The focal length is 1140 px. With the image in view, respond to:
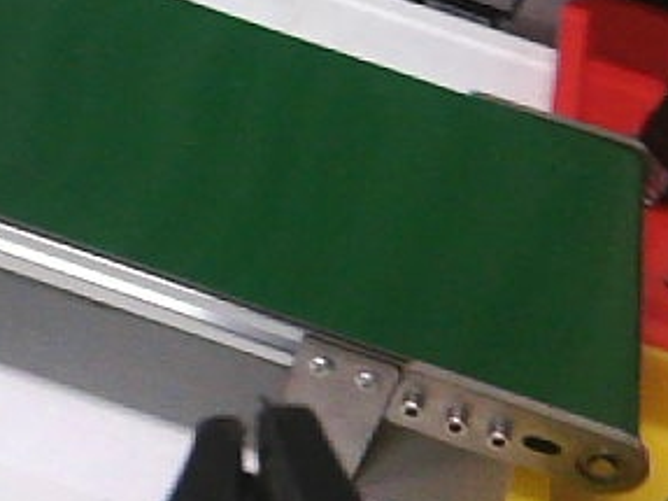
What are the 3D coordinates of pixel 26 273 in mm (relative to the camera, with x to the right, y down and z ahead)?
(-100, 8, 370)

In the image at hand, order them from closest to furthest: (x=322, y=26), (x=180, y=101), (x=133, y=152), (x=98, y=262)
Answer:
(x=98, y=262) → (x=133, y=152) → (x=180, y=101) → (x=322, y=26)

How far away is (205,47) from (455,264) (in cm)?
13.4

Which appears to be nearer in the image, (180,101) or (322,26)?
(180,101)

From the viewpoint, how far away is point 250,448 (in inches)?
11.40

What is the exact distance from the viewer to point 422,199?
0.418m

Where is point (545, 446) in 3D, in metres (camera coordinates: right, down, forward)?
(0.067, 0.062, 0.374)

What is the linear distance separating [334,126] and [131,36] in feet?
0.288

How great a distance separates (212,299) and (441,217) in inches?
3.79

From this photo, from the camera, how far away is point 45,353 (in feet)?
1.359

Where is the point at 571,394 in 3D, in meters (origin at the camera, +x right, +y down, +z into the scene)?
(0.074, 0.045, 0.370)

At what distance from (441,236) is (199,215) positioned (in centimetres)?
8.6

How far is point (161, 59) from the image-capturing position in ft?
1.431

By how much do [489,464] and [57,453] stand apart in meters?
0.158

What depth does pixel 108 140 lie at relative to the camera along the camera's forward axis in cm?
39.6

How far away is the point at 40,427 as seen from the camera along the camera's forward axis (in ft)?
1.291

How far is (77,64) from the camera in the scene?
421 millimetres

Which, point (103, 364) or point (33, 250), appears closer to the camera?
point (33, 250)

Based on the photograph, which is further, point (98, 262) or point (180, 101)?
point (180, 101)

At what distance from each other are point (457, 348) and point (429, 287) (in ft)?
0.085

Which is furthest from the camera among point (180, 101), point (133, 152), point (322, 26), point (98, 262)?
point (322, 26)

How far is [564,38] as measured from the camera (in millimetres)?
596

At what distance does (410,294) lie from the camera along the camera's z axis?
383mm
